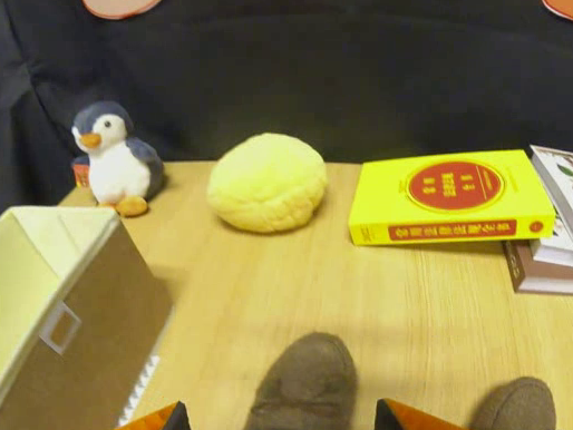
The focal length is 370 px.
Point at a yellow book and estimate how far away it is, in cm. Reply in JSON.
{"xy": [449, 196], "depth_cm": 43.5}
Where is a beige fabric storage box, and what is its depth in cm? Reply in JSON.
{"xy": [37, 335], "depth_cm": 22.3}
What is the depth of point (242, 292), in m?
0.448
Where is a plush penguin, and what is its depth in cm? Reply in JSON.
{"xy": [115, 157], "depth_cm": 53.2}
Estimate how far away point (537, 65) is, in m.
0.409
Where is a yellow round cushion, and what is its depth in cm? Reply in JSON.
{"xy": [266, 182], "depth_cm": 45.0}
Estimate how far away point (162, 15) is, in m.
0.539
